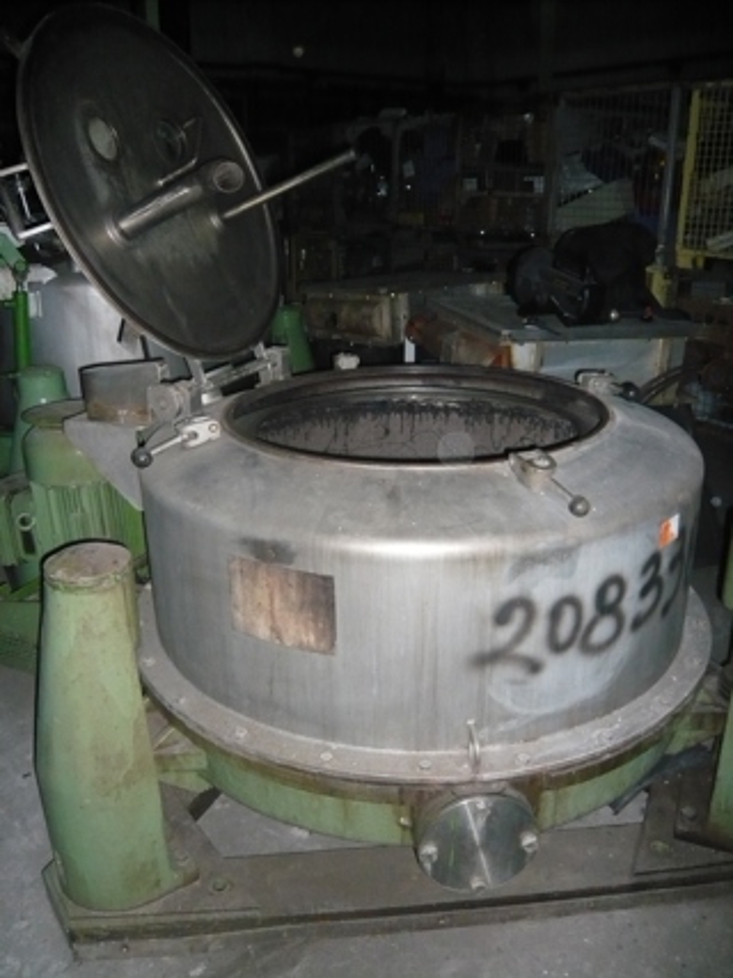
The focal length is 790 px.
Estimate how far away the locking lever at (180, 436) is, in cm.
165.3
